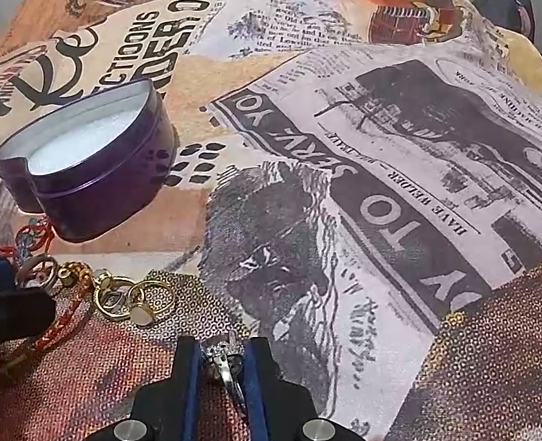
> Estimate the true distance between the surface at (56, 409) and the surface at (21, 81). A rough figure will do.
31 cm
> Nearer to camera: the surface at (326, 155), or the surface at (25, 305)?
The surface at (25, 305)
> Can you estimate how far the surface at (326, 155) is from the surface at (413, 342)? A rough figure will do.
10 cm
> How far back from the lens is the surface at (56, 409)? A rough figure will do.
11 cm
> What is the depth value of the surface at (429, 364)? A rough figure will do.
11 cm
> How far back from the lens is the surface at (21, 81)? A rough figure will do.
31 cm
> Camera-to-surface at (83, 48) range? A rough figure will do.
35 cm
